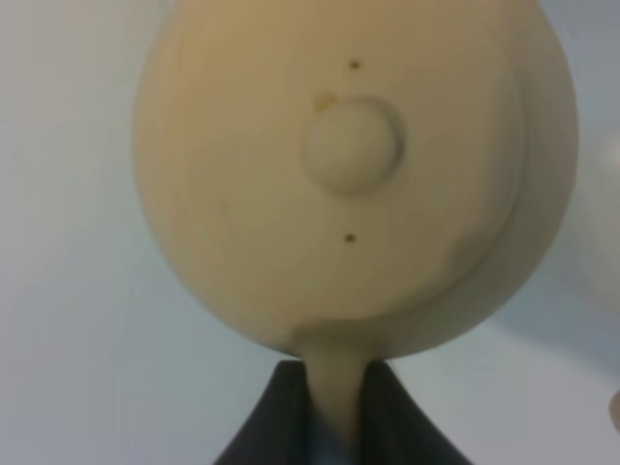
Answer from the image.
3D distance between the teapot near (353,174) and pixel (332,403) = 41 mm.
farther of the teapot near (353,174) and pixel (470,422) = Pixel (470,422).
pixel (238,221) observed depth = 109 mm.
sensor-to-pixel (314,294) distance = 109 mm.
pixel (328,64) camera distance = 103 mm.
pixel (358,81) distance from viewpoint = 104 mm.
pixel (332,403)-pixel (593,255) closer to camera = Pixel (332,403).
